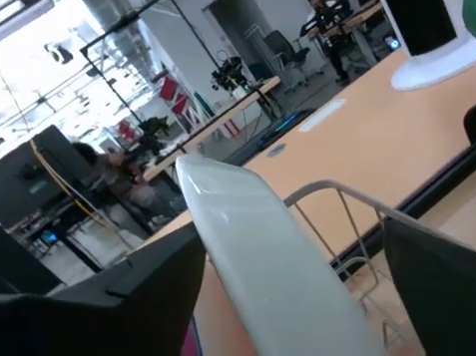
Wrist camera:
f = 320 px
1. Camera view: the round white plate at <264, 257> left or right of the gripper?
left
